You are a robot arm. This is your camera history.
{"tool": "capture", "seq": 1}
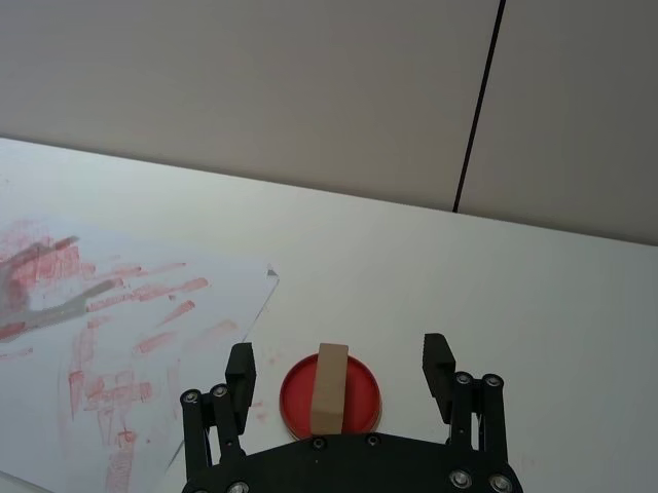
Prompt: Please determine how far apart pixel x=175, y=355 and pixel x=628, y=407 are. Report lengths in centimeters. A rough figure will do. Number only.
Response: 32

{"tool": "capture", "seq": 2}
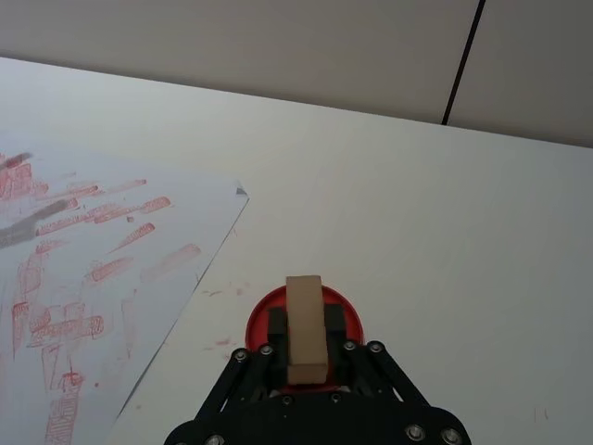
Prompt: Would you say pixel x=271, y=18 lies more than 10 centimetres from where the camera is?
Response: yes

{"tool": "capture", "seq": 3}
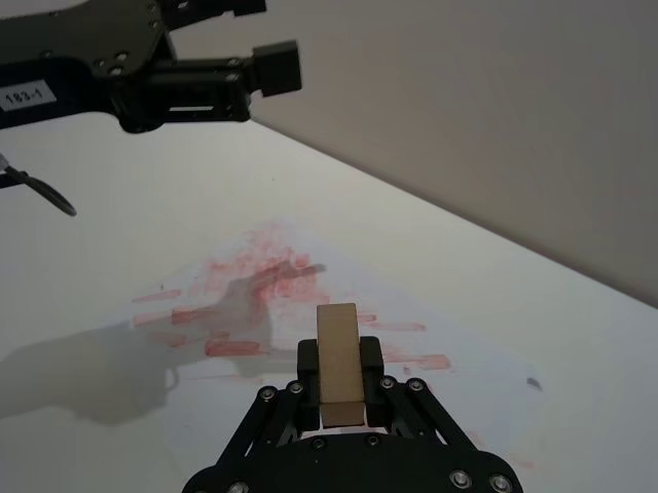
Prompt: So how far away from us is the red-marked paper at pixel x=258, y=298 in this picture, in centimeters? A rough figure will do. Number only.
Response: 35

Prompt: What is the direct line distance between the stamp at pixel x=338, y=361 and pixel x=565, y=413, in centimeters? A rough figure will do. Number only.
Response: 19

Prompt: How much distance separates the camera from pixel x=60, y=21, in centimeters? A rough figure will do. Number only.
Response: 17

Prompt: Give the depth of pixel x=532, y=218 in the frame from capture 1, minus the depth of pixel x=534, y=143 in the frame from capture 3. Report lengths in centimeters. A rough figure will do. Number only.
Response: 7

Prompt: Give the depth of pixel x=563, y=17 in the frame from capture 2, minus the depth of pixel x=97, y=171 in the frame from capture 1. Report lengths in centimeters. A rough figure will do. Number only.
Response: -22

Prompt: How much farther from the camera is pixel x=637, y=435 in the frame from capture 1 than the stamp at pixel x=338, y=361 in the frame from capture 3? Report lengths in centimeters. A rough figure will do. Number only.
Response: 10

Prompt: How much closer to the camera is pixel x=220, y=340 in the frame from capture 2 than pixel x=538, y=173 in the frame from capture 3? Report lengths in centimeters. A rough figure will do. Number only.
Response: 12

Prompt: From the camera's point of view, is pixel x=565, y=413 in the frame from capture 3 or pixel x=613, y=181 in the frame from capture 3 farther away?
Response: pixel x=613, y=181 in the frame from capture 3

